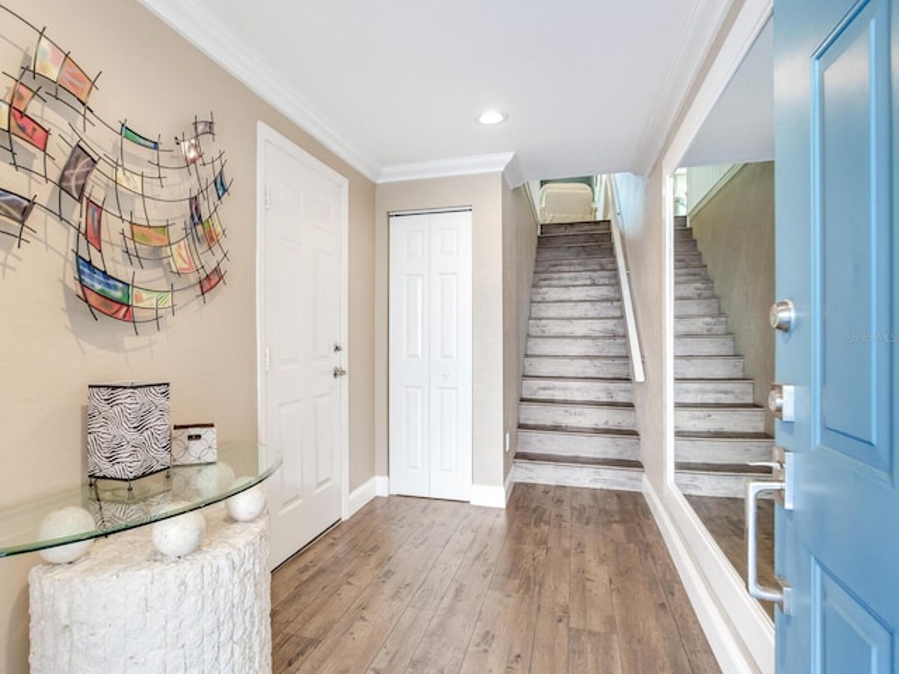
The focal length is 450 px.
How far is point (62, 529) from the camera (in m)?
1.00
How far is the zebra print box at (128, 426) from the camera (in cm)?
123.7
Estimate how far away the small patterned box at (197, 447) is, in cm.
149.2
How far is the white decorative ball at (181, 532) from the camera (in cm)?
108.6
